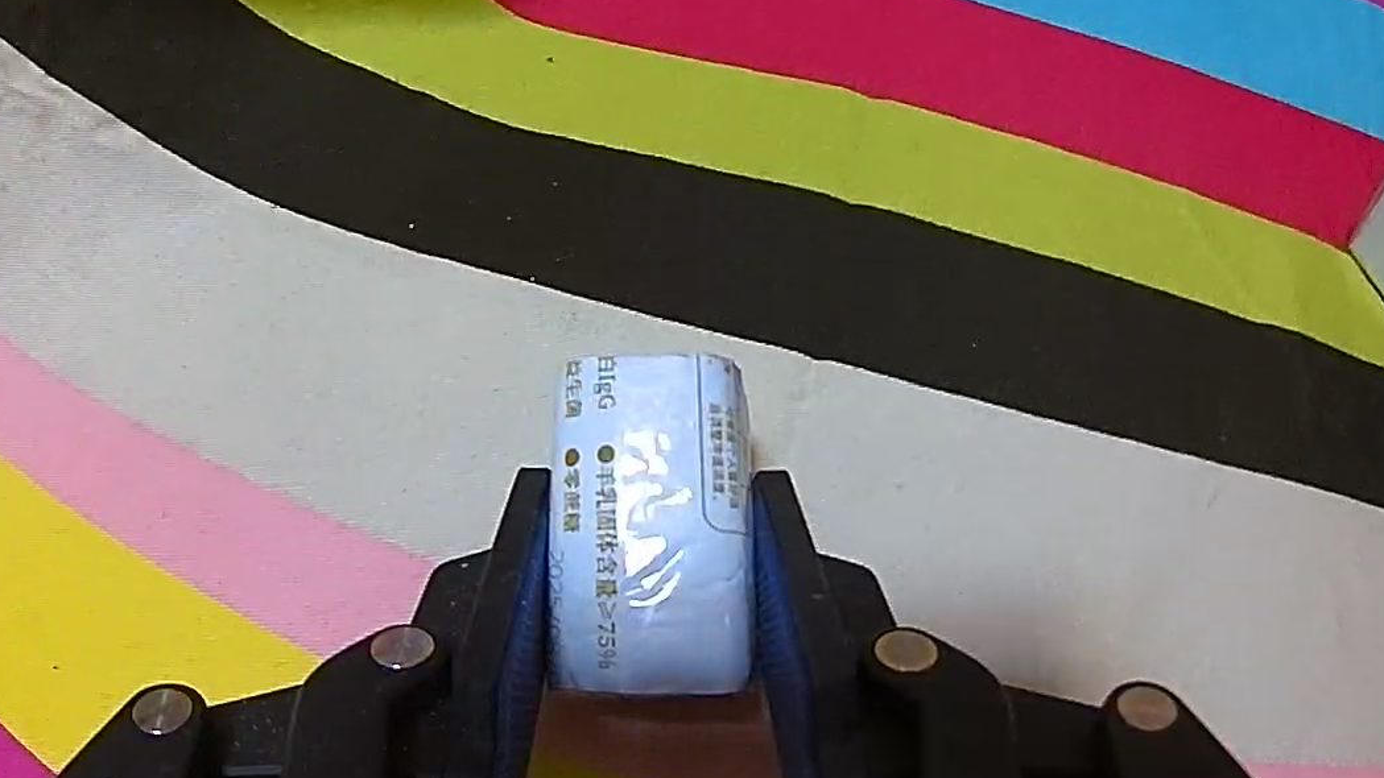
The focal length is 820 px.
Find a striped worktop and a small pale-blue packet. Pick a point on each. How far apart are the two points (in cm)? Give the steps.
Striped worktop: at (135, 189), depth ≈ 17.2 cm
Small pale-blue packet: at (649, 533), depth ≈ 10.1 cm
Difference across the image ≈ 13.7 cm
Depth difference = 17.2 - 10.1 = 7.1 cm
Straight-line distance = √(difference across the image² + depth difference²) = √(13.7² + 7.1²) = 15.4 cm
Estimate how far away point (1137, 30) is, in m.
0.223
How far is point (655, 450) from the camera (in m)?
0.108
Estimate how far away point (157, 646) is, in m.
0.111
